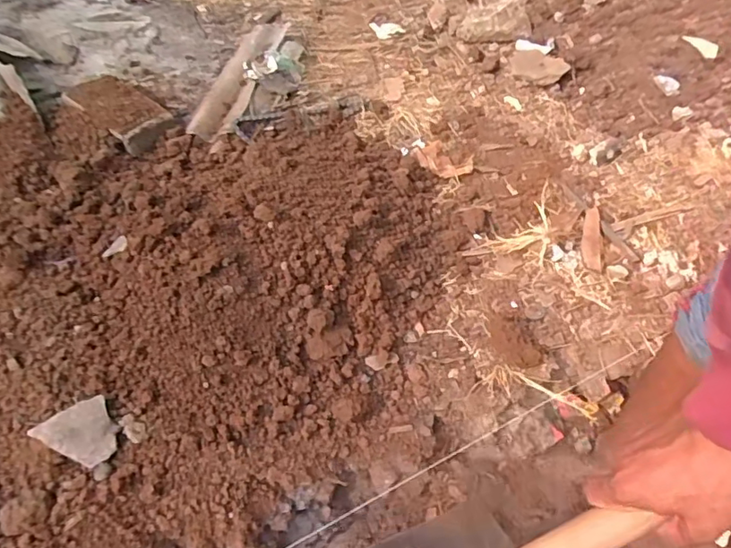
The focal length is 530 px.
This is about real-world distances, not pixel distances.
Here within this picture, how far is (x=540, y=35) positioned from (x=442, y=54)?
21.0 cm

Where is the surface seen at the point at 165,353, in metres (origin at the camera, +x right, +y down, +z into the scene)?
(-0.246, 0.098, 0.654)

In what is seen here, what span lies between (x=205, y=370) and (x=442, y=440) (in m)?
0.321

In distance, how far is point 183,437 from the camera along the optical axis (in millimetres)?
629

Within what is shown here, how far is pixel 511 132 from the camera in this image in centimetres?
100.3

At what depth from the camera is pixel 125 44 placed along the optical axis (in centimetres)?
114.5

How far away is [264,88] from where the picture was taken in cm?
101.7

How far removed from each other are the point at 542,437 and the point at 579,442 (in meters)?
0.081

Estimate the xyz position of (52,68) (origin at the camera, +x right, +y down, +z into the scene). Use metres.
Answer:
(-0.641, -0.421, 1.088)

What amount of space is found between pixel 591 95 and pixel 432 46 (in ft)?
1.162

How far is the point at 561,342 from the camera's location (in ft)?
2.524

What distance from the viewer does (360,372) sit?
72.4cm

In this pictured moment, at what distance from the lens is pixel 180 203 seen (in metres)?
0.763

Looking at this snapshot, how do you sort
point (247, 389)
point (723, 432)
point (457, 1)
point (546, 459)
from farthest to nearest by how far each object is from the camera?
1. point (457, 1)
2. point (546, 459)
3. point (247, 389)
4. point (723, 432)

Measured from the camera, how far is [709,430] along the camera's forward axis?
362mm

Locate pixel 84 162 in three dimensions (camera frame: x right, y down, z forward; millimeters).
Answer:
(-466, -185, 881)

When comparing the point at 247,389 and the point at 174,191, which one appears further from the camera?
the point at 174,191

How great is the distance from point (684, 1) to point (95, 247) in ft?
4.429

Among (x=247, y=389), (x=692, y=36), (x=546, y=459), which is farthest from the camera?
(x=692, y=36)

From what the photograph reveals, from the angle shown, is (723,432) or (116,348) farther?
(116,348)

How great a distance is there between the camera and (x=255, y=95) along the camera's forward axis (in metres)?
1.002

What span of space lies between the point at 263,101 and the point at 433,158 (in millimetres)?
338

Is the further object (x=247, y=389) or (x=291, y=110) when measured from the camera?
(x=291, y=110)
